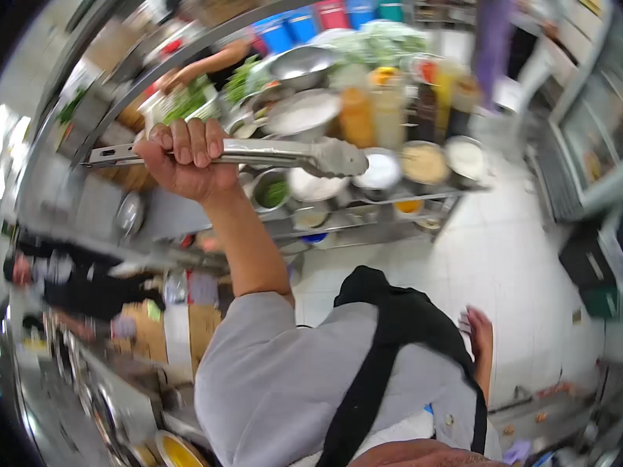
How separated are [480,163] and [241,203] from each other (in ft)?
1.84

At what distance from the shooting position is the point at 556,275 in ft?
2.81

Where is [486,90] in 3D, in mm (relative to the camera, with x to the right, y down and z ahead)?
(410, -351, 381)

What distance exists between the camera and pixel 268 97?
672 millimetres

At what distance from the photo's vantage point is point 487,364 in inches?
14.23

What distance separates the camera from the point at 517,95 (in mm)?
810

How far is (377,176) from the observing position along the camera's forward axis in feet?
1.79

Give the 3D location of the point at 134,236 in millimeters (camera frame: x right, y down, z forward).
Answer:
(-926, 14, 991)

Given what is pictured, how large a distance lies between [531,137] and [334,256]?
1.56 metres

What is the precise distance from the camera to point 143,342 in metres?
1.75

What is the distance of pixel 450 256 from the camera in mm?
1205

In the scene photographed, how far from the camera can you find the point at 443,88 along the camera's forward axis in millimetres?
438

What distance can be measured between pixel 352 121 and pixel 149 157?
0.44 meters

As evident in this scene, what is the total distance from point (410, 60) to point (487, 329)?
0.77 metres

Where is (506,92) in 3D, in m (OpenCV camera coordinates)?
(1.129, -0.856, 0.864)

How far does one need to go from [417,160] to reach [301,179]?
0.28m

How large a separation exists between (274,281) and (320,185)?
0.865 ft

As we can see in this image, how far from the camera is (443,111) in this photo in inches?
18.12
